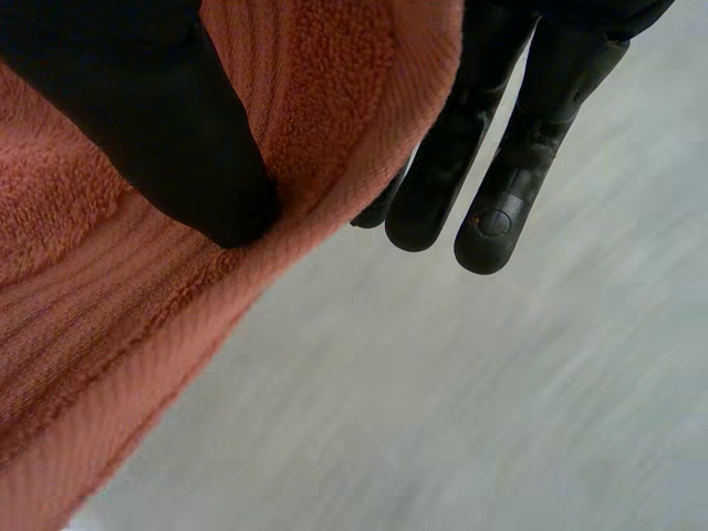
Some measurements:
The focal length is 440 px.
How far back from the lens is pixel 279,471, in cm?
50.5
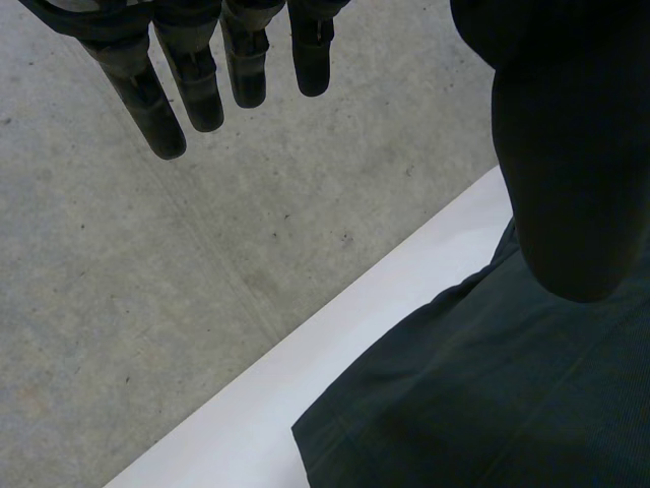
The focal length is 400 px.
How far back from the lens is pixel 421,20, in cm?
87.9
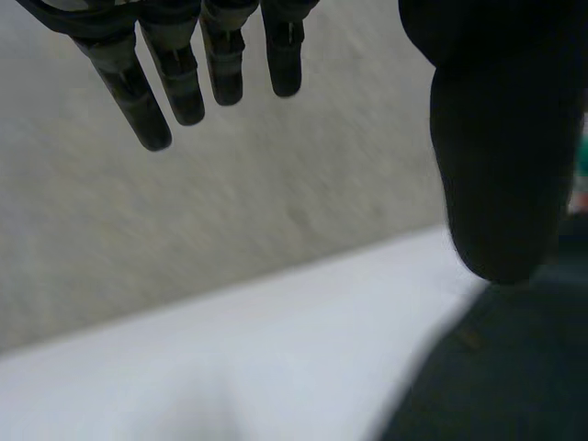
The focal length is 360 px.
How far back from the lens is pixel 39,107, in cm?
54.6
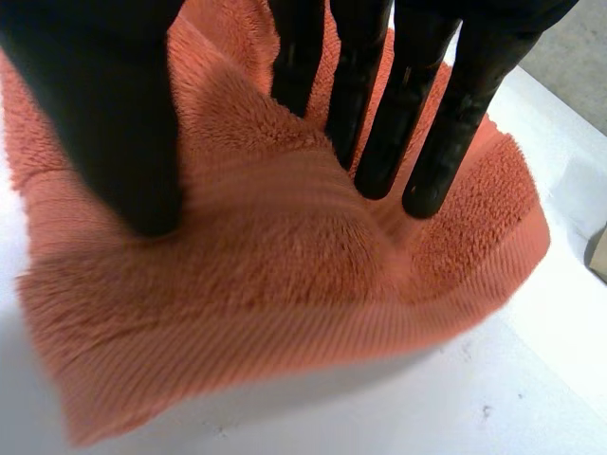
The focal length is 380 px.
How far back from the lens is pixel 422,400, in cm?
13.5
